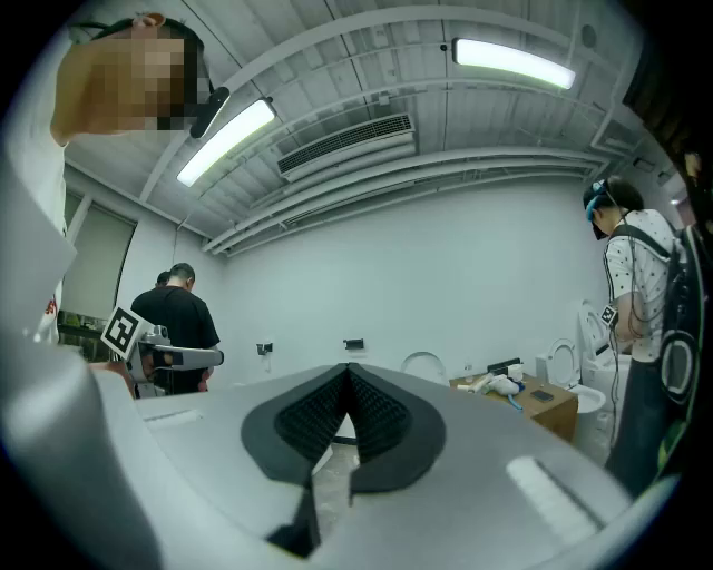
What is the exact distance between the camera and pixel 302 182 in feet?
4.778

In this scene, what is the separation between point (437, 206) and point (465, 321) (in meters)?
1.154

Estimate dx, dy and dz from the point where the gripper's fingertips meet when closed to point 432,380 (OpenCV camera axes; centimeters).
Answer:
(55.6, 63.3, 93.0)

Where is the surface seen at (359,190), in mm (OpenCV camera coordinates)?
(38, -899, 1506)

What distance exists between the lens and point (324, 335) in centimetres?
165.1

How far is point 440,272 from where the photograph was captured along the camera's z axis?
141.3cm

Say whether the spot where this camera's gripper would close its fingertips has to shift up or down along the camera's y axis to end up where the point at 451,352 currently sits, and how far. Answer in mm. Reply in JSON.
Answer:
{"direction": "down", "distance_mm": 523}

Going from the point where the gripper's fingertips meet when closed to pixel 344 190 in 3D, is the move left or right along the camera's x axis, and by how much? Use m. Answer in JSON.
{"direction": "left", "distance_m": 0.096}

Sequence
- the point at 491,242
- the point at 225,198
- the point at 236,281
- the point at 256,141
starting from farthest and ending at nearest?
1. the point at 236,281
2. the point at 225,198
3. the point at 491,242
4. the point at 256,141

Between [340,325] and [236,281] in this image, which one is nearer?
[340,325]

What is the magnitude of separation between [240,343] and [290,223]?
181.0cm

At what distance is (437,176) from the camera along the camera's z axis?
1.502 meters

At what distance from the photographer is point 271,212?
1637 mm

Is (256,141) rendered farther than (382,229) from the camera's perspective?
No

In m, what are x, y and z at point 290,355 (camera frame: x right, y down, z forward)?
(-0.731, 0.810, 1.735)

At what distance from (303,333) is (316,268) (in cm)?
72.6

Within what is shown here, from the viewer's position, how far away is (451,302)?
4.355ft

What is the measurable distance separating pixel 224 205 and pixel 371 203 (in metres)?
1.905

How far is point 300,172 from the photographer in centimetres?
138.0

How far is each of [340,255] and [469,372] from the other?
5.387 feet

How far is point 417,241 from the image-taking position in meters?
1.546

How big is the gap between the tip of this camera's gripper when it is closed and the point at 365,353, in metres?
1.501

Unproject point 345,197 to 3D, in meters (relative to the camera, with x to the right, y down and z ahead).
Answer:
(-0.094, -0.863, 1.573)

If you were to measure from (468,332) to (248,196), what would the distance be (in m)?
2.795

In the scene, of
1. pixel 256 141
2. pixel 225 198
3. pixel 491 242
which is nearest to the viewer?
pixel 256 141

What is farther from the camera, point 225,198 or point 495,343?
point 225,198

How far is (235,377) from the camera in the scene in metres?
1.957
